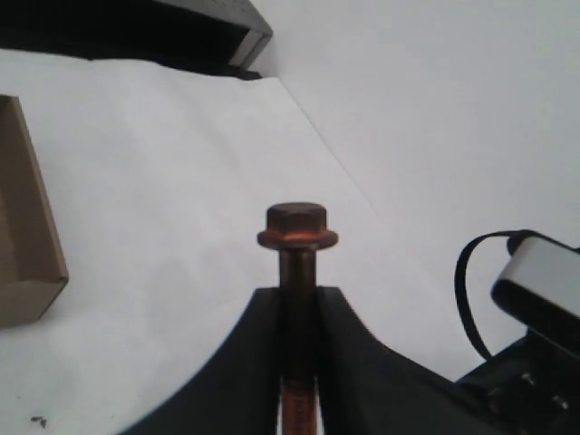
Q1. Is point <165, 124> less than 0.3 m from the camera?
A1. No.

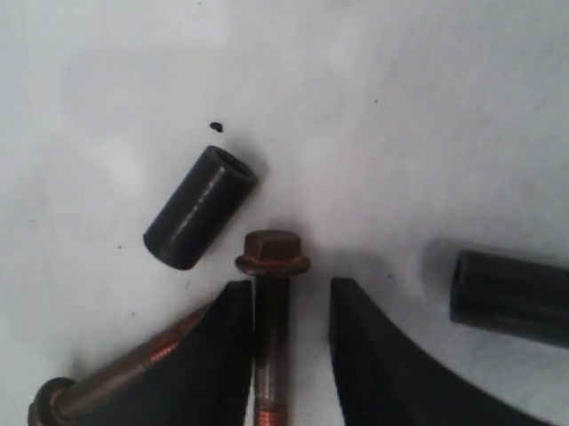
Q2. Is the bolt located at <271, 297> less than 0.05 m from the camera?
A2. No.

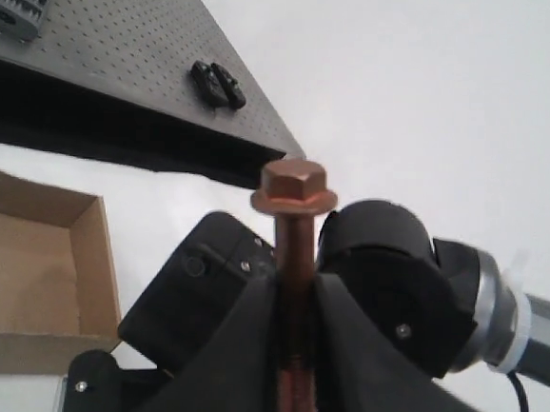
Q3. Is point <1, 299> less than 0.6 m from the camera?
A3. Yes.

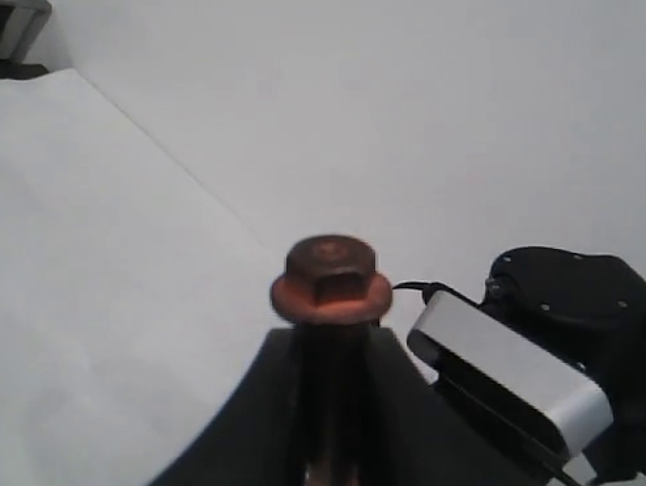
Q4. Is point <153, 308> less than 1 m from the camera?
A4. Yes.

